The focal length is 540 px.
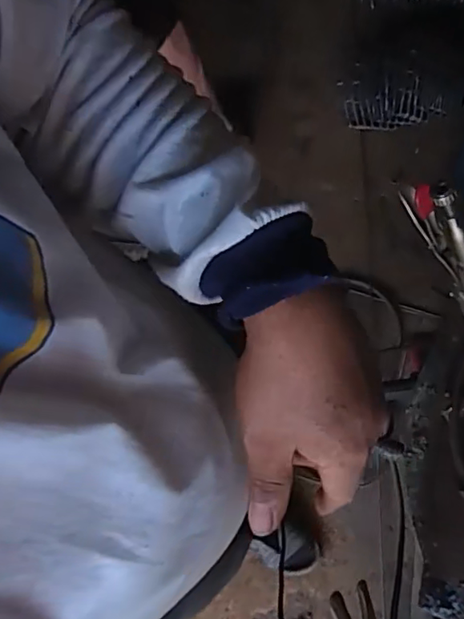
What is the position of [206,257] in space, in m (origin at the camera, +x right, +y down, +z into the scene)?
(-0.006, -0.024, 0.261)

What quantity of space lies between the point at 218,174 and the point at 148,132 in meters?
0.041

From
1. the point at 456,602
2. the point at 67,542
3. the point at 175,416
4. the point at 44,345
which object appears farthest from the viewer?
the point at 456,602

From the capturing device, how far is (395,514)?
1.153 metres

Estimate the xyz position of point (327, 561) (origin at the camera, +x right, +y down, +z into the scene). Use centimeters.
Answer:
(22.2, 54.7, 114.2)

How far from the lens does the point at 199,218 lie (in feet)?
0.923

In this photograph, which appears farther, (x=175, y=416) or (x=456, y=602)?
(x=456, y=602)

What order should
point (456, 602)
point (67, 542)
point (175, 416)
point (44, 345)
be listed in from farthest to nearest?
1. point (456, 602)
2. point (175, 416)
3. point (67, 542)
4. point (44, 345)

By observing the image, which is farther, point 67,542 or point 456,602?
point 456,602

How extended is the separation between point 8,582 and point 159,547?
6.3 cm

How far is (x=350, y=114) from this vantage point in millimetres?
1530

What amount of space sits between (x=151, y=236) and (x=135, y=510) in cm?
14.1

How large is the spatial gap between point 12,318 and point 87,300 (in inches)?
1.63

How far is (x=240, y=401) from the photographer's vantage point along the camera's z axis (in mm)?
275

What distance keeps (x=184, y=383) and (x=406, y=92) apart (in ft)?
4.611

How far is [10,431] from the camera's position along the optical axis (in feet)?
0.704

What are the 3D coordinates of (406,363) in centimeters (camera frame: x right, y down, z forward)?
(45.3, 13.6, 128.1)

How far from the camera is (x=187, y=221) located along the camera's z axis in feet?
0.928

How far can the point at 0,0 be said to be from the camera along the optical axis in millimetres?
252

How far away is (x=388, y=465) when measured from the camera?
1196 mm

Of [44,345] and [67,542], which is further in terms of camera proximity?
[67,542]

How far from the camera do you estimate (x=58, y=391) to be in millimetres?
250

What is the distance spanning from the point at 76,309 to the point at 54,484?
0.074 meters
